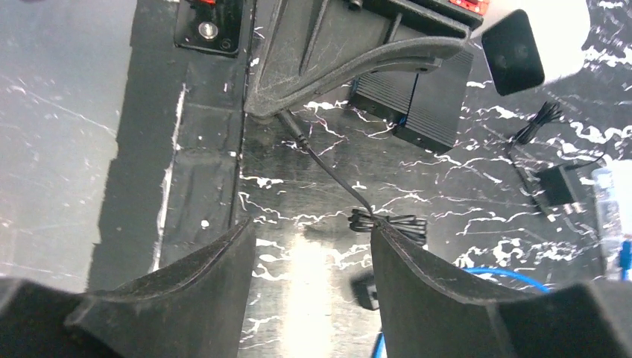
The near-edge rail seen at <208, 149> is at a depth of 13.3in.
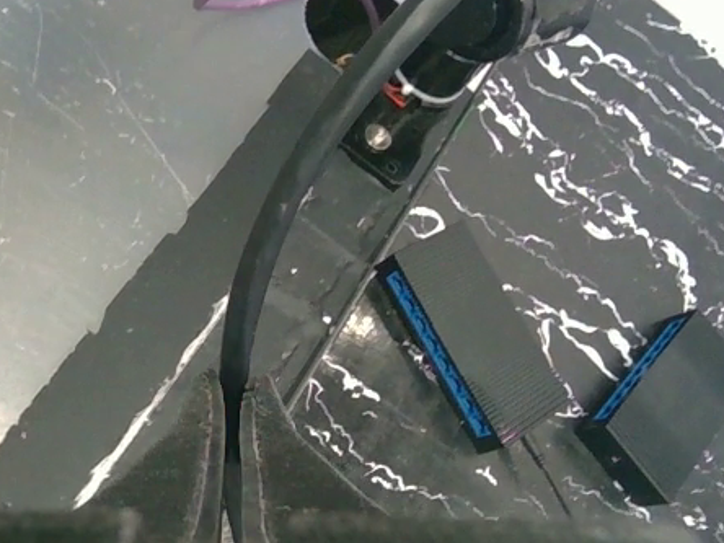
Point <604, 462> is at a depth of 19.9in.
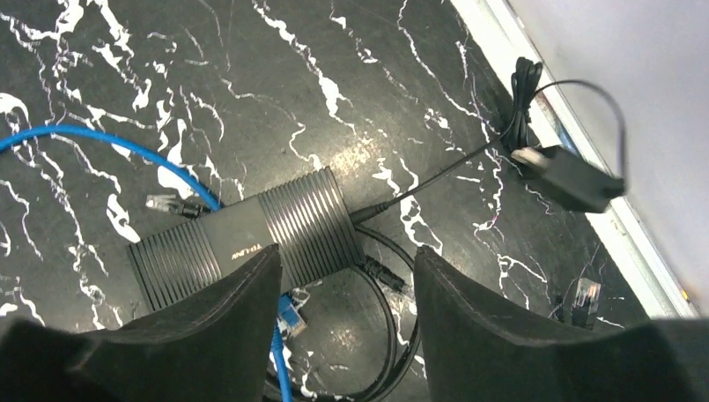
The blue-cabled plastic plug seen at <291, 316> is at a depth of 10.7in.
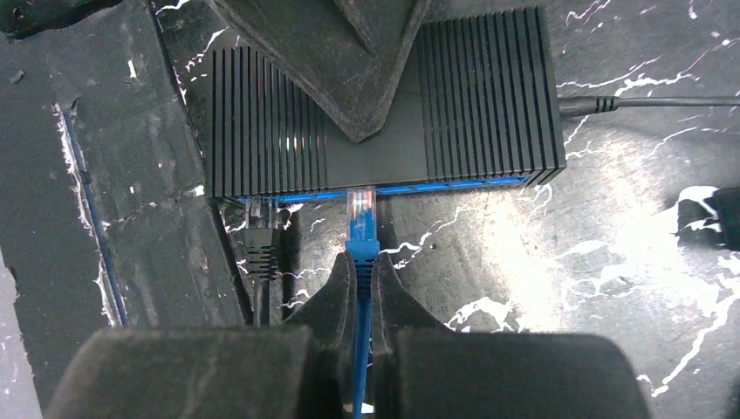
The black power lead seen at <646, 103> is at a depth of 6.4in.
